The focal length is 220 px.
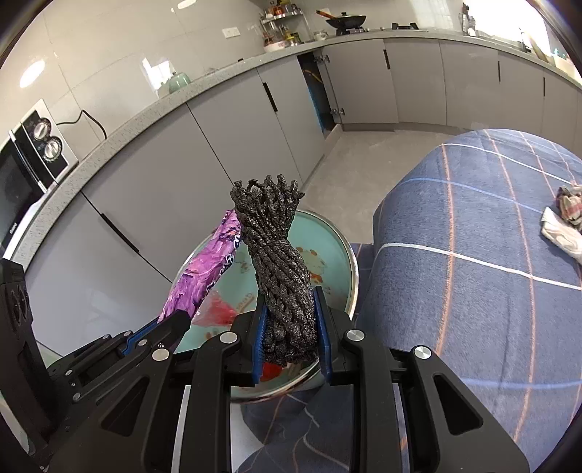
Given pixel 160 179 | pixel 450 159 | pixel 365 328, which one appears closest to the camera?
pixel 365 328

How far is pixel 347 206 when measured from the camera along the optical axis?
3.620 feet

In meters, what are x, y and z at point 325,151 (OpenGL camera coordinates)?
(0.257, 0.595, -1.430)

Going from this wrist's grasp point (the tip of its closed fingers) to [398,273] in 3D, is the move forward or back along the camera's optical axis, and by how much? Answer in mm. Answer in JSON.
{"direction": "forward", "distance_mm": 22}

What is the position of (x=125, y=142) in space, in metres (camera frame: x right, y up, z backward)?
(-0.389, 0.231, -0.396)

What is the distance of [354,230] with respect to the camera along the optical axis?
99.4 centimetres

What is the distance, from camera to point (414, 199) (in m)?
0.190

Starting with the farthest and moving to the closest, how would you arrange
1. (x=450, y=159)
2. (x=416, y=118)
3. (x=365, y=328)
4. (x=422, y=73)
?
1. (x=416, y=118)
2. (x=422, y=73)
3. (x=450, y=159)
4. (x=365, y=328)

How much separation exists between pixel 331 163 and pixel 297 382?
1.420 metres

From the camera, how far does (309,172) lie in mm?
1235

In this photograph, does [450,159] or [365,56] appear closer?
[450,159]

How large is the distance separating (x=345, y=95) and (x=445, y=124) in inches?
30.56

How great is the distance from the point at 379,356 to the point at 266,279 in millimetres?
69

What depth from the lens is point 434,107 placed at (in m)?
1.113

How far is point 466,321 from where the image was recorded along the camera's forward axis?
0.107 metres

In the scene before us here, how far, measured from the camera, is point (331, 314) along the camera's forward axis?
0.310 ft

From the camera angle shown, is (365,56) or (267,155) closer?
(267,155)

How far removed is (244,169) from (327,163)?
2.547ft

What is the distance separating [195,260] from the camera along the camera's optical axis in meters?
0.188

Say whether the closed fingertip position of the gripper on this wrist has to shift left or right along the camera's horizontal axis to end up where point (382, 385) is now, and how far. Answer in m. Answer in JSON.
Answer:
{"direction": "right", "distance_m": 0.027}

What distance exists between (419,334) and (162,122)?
2.240 ft

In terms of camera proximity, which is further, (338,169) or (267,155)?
(338,169)

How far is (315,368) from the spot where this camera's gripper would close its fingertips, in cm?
5.9

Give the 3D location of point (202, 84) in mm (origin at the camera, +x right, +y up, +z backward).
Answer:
(-262, 471, -530)

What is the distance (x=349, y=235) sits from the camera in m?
0.985

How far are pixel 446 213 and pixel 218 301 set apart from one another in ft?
0.847

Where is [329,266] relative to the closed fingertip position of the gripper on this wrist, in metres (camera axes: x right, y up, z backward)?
(0.054, 0.001, -0.164)
